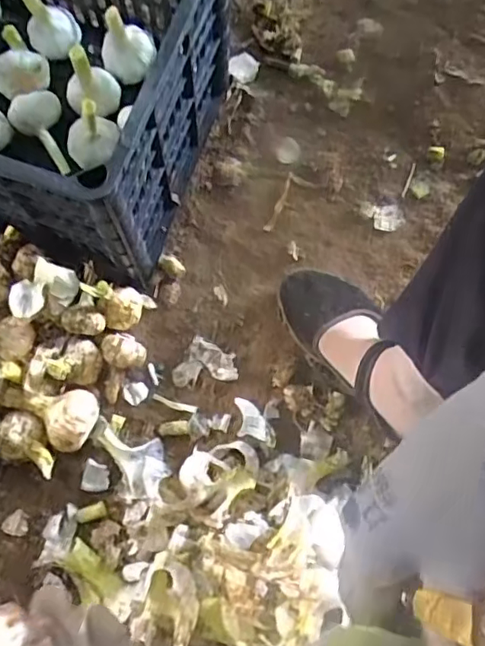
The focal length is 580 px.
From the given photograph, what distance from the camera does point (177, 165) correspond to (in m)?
0.649

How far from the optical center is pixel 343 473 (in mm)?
606

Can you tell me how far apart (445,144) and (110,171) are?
0.432 meters

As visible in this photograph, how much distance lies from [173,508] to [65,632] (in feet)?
0.880

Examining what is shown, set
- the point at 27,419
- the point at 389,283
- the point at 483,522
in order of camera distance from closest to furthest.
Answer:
the point at 483,522
the point at 27,419
the point at 389,283

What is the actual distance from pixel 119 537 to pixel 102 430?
0.370 feet

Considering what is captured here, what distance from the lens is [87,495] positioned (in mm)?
609

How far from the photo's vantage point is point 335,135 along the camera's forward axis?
2.270 feet

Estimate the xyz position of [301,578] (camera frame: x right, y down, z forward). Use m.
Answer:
(0.049, 0.212, 0.472)

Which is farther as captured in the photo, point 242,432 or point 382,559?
point 242,432

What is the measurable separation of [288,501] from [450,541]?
273mm

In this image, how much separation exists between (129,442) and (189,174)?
1.043 ft

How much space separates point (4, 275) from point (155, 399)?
211mm

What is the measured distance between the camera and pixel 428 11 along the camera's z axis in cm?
70.3

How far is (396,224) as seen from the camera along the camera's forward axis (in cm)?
67.4

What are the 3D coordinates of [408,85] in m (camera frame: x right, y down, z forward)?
(0.196, -0.280, 0.693)

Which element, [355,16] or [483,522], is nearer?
[483,522]

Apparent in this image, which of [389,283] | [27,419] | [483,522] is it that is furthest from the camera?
[389,283]

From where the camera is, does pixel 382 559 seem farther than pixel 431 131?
No

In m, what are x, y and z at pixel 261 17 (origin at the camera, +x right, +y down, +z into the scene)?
(0.023, -0.376, 0.724)

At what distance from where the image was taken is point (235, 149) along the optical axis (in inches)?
27.61

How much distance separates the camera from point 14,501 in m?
0.602

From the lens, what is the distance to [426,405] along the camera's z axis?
512mm
